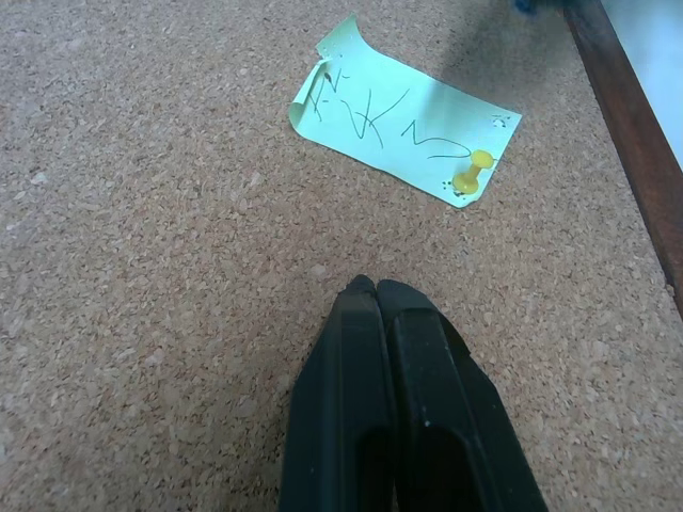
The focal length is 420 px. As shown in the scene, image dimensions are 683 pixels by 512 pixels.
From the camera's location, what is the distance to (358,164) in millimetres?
130

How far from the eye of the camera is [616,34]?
180mm

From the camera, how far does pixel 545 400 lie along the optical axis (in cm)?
9.7

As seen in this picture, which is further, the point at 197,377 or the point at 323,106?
the point at 323,106

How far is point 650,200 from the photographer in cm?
13.0

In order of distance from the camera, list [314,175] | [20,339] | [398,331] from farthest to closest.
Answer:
[314,175], [20,339], [398,331]

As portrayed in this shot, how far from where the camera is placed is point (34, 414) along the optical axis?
8.6 cm

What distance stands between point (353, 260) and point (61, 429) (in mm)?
75

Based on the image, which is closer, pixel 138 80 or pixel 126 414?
pixel 126 414

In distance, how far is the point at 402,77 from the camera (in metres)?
0.15

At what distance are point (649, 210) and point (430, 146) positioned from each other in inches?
2.75

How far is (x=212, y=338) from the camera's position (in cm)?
9.8

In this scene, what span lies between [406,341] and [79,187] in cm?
10.3

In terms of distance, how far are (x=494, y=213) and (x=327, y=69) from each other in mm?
80

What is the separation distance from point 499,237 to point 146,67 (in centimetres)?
13.3

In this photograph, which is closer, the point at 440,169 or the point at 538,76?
the point at 440,169

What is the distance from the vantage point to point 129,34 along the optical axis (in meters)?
0.16

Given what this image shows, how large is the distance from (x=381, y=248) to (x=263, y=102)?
0.07m

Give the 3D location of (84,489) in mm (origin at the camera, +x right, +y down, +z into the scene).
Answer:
(-50, 45, 80)

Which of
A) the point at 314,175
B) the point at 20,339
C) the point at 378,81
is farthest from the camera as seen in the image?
the point at 378,81

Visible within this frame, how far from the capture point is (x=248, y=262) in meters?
0.11

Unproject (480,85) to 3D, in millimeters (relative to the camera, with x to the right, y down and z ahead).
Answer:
(52, -65, 157)

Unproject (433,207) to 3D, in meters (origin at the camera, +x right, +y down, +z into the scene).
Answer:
(0.027, -0.015, 0.124)
